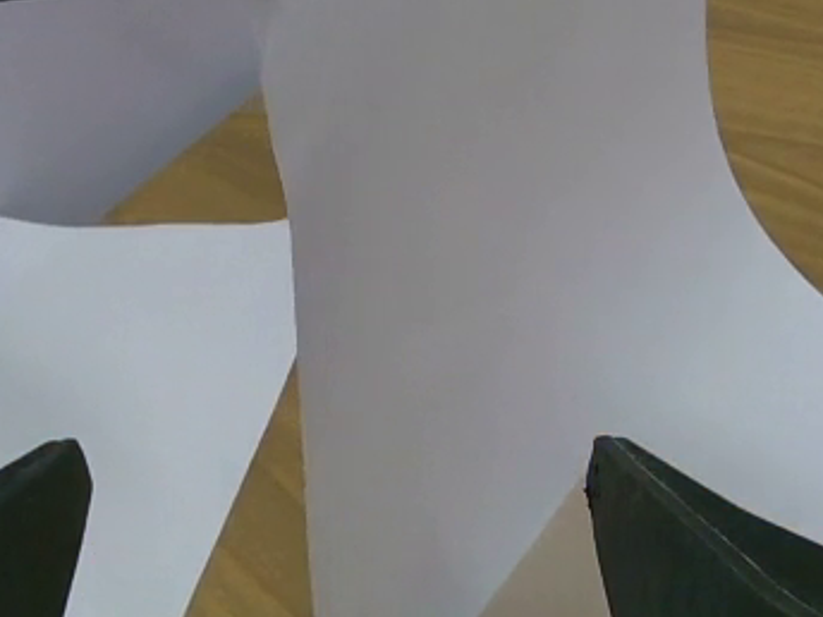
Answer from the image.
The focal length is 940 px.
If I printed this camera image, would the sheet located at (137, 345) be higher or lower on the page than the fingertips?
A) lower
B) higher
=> B) higher
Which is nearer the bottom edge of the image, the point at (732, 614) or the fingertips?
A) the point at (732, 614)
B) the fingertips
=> A) the point at (732, 614)
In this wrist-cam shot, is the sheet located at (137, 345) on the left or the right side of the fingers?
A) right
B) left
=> B) left
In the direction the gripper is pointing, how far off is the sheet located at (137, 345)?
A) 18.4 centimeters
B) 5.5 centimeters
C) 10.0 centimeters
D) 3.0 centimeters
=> A) 18.4 centimeters
